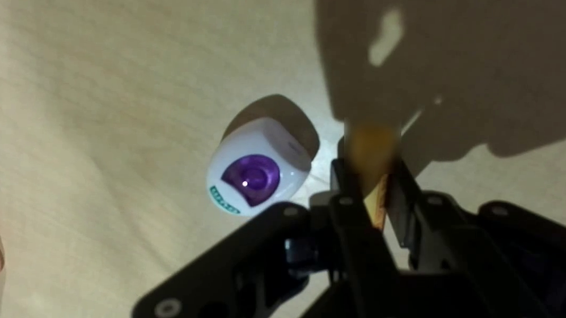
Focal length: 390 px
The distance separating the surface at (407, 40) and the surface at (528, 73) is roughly 1.8in.
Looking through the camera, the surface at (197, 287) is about 3.6in away.
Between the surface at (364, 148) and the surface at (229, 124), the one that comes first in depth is the surface at (364, 148).
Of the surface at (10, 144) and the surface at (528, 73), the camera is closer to the surface at (528, 73).
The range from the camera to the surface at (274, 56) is 6.5in.
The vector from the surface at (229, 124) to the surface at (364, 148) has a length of 2.6in.
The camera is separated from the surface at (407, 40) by 5.8in.
